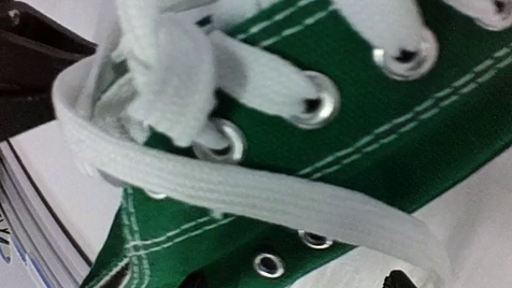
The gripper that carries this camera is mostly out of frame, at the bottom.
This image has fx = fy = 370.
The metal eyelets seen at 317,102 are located 2.5 inches from the end effector's fingertips.
